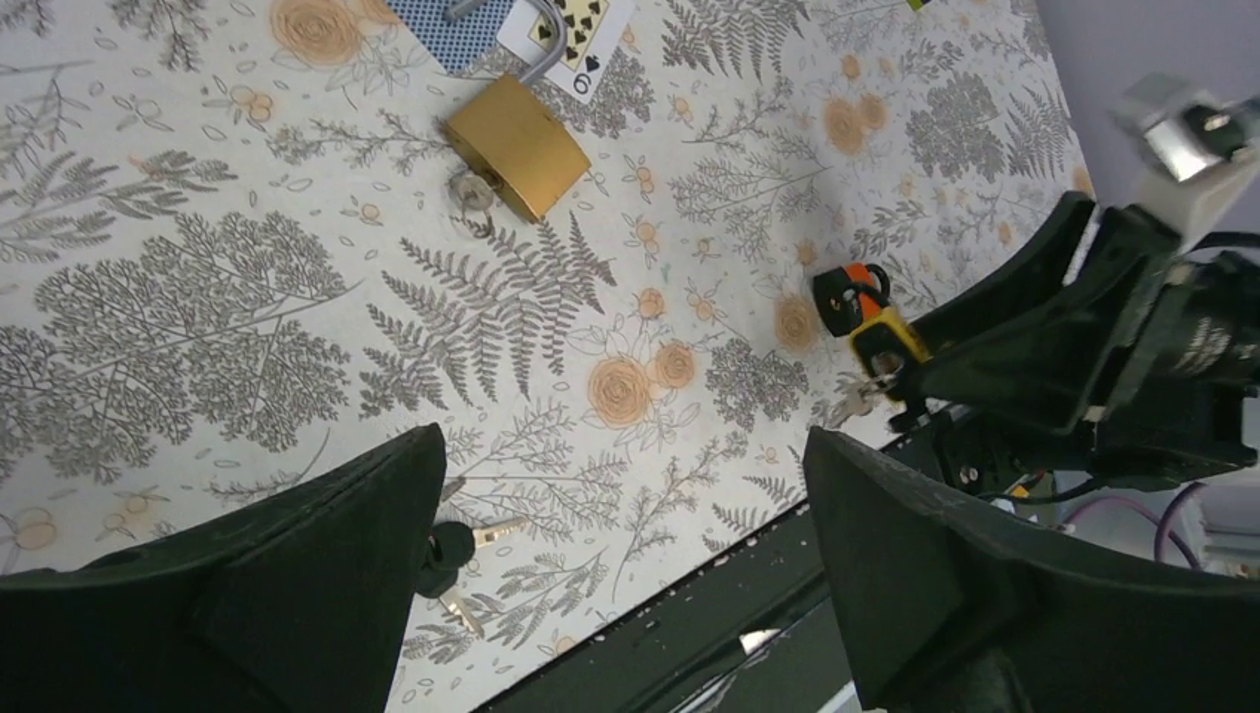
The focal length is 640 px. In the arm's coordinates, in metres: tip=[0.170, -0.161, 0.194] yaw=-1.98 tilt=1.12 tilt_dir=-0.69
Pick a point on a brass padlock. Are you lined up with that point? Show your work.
Brass padlock: at (510, 137)
Where the gripper would land if lowered straight down: (433, 457)
Error right in the image ≈ 0.026 m
Error up in the image ≈ 0.165 m
Image right, in the arm's axes = (cos(yaw), sin(yaw)) = (cos(-1.98), sin(-1.98)) = (-0.398, -0.917)
Image up, in the arm's axes = (-sin(yaw), cos(yaw)) = (0.917, -0.398)
Move = error right × image right + error up × image up = 0.026 × (-0.398, -0.917) + 0.165 × (0.917, -0.398) = (0.141, -0.090) m
Target = tip + move = (0.170, -0.161) + (0.141, -0.090) = (0.311, -0.251) m
Distance to move = √(0.141² + (-0.090)²) = 0.167 m
Lined up (within 0.02 m)? 0.167 ≥ 0.02, so no
